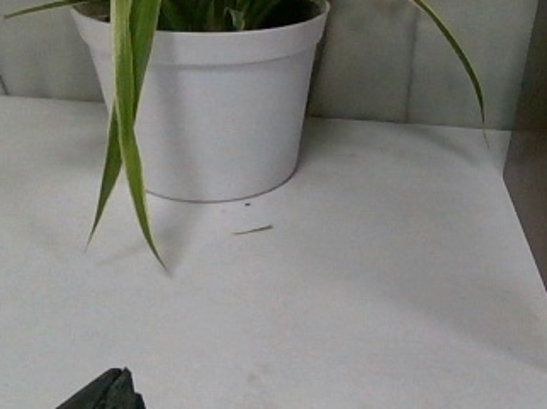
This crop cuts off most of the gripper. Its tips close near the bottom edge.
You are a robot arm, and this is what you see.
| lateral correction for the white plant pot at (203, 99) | left |
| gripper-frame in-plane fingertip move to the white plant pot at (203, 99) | left: 105 mm, down: 61 mm |
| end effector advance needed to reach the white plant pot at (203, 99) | 370 mm |
